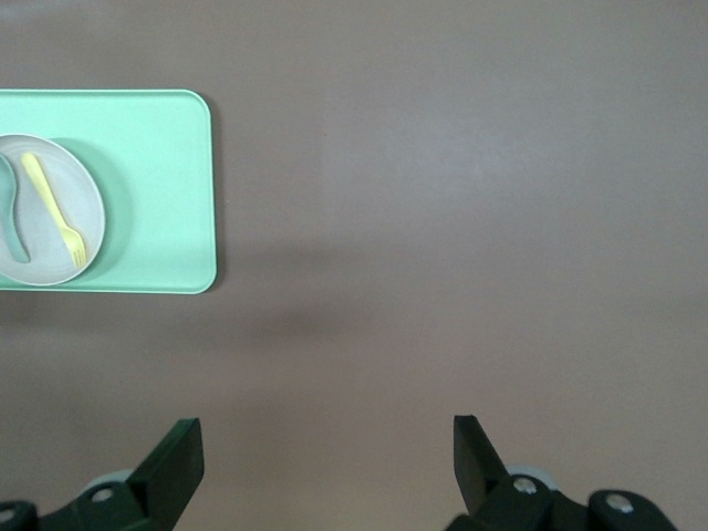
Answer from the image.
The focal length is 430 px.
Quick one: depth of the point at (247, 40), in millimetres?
531 mm

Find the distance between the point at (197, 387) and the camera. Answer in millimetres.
613 mm

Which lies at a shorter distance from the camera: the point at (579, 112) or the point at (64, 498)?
the point at (579, 112)

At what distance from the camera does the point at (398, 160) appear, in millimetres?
545 mm

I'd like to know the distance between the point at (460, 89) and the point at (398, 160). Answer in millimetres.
115 mm

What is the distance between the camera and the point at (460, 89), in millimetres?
526 mm

